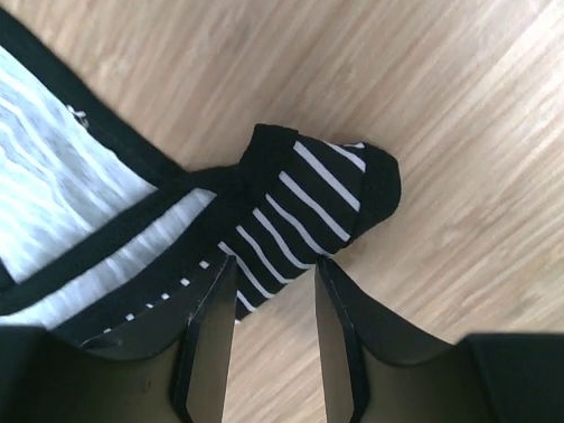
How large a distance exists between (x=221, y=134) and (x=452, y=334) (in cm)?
10.5

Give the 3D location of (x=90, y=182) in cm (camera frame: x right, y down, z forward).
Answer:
(-7.3, -1.1, 16.6)

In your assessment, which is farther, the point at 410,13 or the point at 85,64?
the point at 85,64

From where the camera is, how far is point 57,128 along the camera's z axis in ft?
0.53

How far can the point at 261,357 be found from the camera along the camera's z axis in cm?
17.7

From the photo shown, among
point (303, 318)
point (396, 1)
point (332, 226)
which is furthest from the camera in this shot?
point (303, 318)

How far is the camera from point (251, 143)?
5.63 inches

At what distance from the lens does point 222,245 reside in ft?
0.52

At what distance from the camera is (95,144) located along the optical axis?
159 millimetres

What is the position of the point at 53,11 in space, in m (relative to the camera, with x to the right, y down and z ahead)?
(-0.077, -0.067, 0.147)

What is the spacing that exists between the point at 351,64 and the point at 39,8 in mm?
108

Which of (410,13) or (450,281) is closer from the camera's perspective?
(410,13)

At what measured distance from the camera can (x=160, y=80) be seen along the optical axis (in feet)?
0.48

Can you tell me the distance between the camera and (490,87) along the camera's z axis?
0.12 m

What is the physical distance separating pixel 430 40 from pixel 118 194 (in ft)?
0.39

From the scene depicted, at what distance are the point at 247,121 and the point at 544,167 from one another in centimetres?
8.9

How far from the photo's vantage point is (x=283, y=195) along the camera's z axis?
5.62 inches

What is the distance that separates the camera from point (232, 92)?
14.0cm

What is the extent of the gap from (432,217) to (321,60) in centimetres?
5.9

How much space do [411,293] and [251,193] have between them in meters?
0.06

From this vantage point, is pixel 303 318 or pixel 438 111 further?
pixel 303 318

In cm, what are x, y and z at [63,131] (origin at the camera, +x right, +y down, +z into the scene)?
(-8.1, -2.9, 16.1)

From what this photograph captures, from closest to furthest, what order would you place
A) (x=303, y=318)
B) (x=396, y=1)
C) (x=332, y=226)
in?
(x=396, y=1) → (x=332, y=226) → (x=303, y=318)
